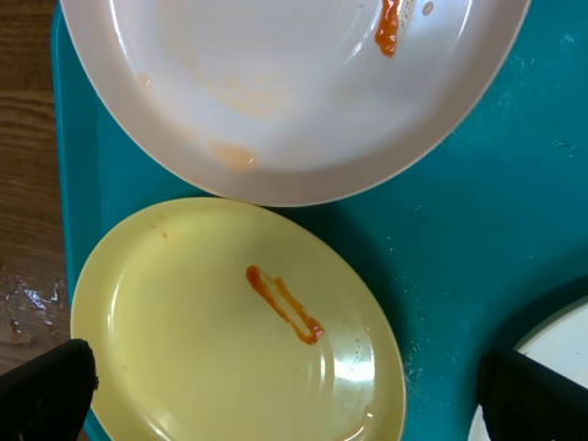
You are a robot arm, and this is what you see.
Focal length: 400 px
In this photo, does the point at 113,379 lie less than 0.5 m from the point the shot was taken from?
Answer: yes
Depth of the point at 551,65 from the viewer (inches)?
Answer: about 6.3 in
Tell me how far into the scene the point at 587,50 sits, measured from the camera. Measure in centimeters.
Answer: about 15.5 cm
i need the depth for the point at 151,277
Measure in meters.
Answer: about 0.225 m
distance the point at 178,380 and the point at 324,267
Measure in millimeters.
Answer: about 120 mm
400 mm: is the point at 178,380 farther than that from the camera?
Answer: no
